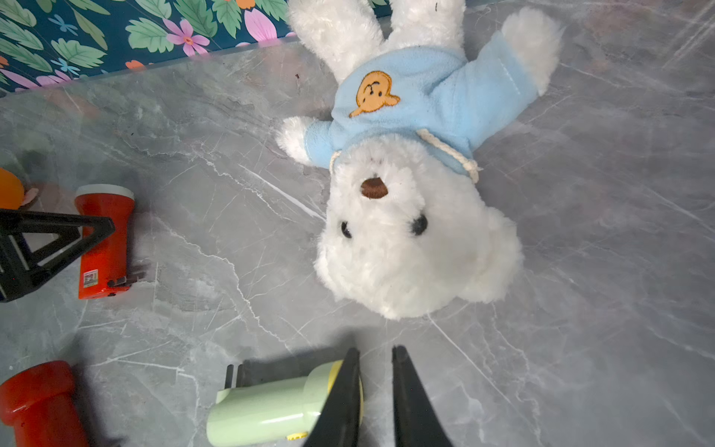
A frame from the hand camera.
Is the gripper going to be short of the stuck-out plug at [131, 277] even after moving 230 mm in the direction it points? nope
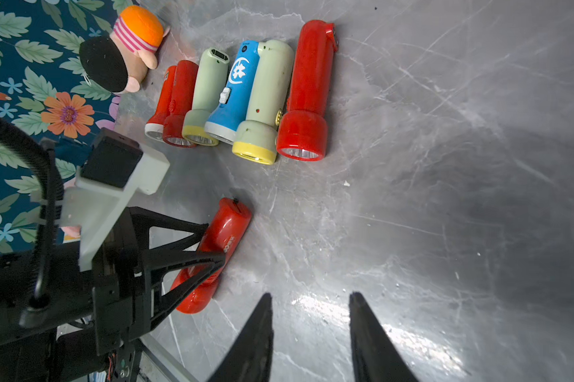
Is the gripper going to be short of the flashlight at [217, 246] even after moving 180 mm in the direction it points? nope
